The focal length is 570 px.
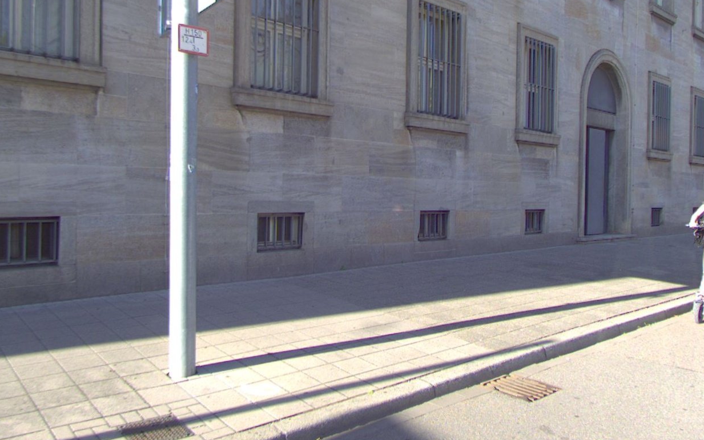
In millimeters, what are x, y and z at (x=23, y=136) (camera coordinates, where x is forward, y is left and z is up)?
(5978, 3498, 862)

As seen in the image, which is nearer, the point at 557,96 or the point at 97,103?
the point at 97,103

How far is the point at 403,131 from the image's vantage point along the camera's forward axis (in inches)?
381

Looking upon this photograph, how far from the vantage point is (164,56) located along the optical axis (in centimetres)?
677

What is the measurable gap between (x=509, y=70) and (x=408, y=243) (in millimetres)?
4445

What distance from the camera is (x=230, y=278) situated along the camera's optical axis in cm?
764

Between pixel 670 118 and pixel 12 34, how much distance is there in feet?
56.6

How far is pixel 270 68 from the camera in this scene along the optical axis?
26.9 feet

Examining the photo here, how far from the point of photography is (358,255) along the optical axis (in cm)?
915

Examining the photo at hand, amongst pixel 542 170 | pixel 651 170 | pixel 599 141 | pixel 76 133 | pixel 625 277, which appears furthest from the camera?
pixel 651 170

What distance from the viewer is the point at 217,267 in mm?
7502

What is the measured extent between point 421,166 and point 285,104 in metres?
3.08

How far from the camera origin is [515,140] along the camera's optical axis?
39.0 feet

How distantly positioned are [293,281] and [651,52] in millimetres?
13663

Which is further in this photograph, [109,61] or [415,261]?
[415,261]

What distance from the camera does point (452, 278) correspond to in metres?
8.43

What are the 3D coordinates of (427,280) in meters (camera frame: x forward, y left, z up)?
(8.17, -1.08, -0.83)

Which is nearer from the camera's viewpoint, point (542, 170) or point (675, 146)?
point (542, 170)

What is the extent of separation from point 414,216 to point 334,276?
7.91 ft

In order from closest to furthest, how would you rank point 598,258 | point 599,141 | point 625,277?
point 625,277, point 598,258, point 599,141

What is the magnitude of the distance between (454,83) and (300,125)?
3.73m

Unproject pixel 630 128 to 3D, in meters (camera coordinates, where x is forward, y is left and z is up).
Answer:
(15.37, -7.56, 2.40)

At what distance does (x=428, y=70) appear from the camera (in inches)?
402
